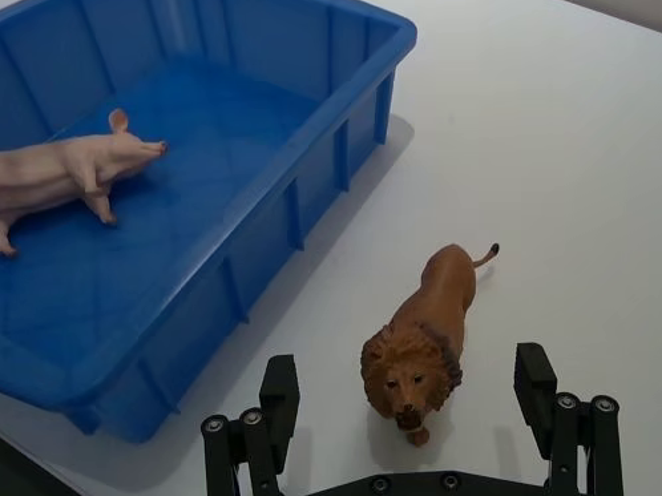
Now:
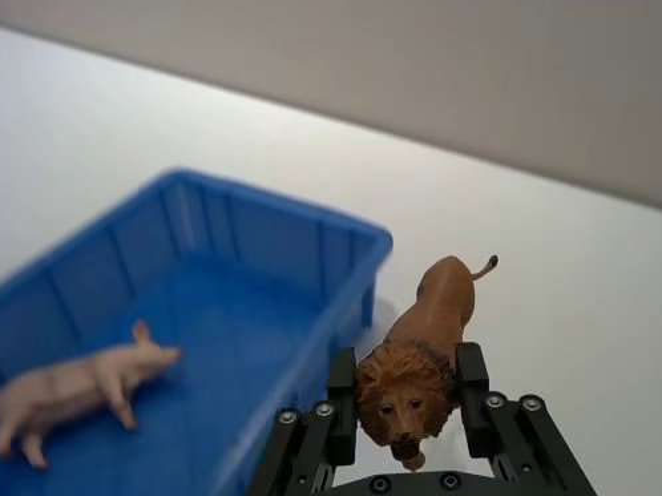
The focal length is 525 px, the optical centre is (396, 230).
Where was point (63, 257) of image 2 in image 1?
[16, 19]
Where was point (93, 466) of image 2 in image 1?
[66, 258]
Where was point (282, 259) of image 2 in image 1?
[284, 61]
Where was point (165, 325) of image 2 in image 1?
[148, 124]
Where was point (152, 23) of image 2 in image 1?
out of view
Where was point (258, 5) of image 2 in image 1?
out of view
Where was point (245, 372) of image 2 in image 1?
[238, 178]
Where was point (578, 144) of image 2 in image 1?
out of view
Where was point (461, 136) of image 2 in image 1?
out of view
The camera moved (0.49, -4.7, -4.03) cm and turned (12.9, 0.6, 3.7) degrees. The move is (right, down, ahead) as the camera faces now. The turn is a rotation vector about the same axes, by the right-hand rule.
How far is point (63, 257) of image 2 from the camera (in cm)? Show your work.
Match in image 1: (16, 19)
Lens distortion: small
Corrected for the turn = (16, 19) rotated by (-12.9, -0.6, -3.7) degrees = (21, 169)
Disparity in y = 169 - 257 = -88 px
Pixels from centre = 169 - 230 = -61 px
Depth = (focal length * move down - pixels from centre * move ahead) / disparity = (525 * (-4.7) - (-61) * (-4.03)) / (-88) = (-2467.5 - 245.83) / (-88) = -2713.33 / (-88) = 30.8 cm
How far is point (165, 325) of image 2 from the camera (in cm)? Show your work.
Match in image 1: (148, 124)
Lens distortion: small
Corrected for the turn = (148, 124) rotated by (-12.9, -0.6, -3.7) degrees = (143, 259)
Disparity in y = 259 - 325 = -66 px
Pixels from centre = 259 - 230 = 29 px
Depth = (focal length * move down - pixels from centre * move ahead) / disparity = (525 * (-4.7) - 29 * (-4.03)) / (-66) = (-2467.5 - (-116.87)) / (-66) = -2350.63 / (-66) = 35.6 cm
